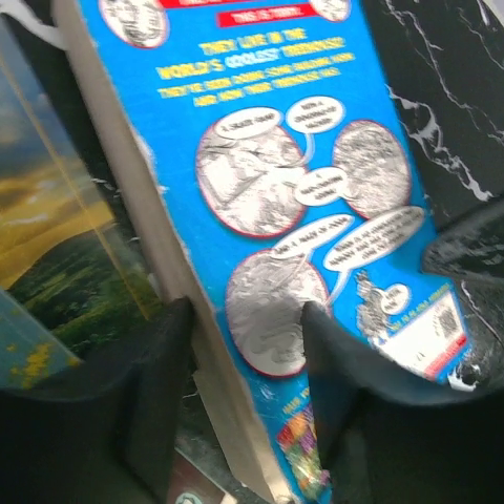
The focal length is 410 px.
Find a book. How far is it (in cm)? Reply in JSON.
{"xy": [274, 173], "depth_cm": 14.4}
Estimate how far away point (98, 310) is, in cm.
14.2
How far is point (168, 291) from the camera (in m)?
0.15
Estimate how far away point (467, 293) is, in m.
0.25
